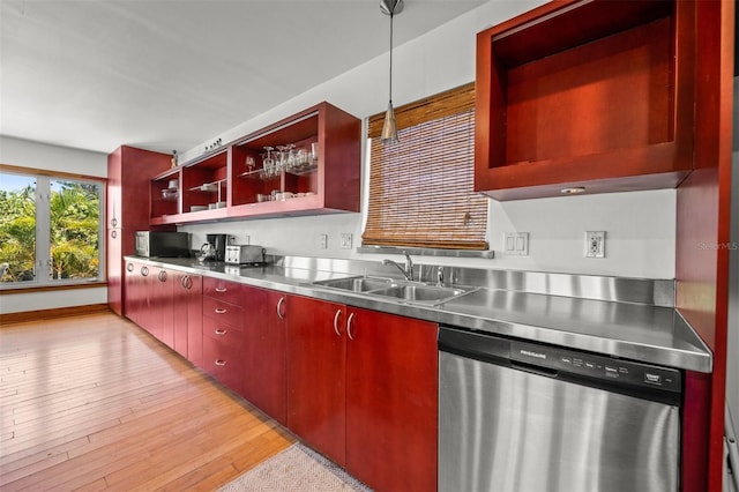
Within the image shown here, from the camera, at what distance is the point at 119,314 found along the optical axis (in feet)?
15.0

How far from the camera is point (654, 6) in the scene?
118 centimetres

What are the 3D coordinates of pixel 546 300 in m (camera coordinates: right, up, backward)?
(0.75, -0.23, -1.38)

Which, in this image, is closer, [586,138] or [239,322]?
[586,138]

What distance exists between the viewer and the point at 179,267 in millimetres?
2793

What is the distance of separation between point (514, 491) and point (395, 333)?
612mm

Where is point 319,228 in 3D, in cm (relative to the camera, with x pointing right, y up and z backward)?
(-40, 14, -262)

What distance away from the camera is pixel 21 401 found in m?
2.23

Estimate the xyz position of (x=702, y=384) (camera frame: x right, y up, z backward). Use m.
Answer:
(0.78, -0.32, -0.77)

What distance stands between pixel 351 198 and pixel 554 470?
1.80 m

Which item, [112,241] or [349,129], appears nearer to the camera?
[349,129]

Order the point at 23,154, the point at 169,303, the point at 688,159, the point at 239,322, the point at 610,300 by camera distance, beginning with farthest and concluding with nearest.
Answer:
1. the point at 23,154
2. the point at 169,303
3. the point at 239,322
4. the point at 610,300
5. the point at 688,159

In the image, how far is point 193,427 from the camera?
1944 mm

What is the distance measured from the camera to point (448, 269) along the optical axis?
1.82 m

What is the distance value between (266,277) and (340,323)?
0.75m

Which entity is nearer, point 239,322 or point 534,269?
point 534,269

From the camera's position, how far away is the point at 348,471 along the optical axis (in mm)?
1498

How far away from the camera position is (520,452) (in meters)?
1.00

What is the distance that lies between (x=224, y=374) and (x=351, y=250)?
1.24m

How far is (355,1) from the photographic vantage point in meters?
1.76

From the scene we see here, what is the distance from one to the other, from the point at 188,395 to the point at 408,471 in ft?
5.94

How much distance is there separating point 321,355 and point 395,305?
54 cm

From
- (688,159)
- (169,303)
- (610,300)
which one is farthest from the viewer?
(169,303)
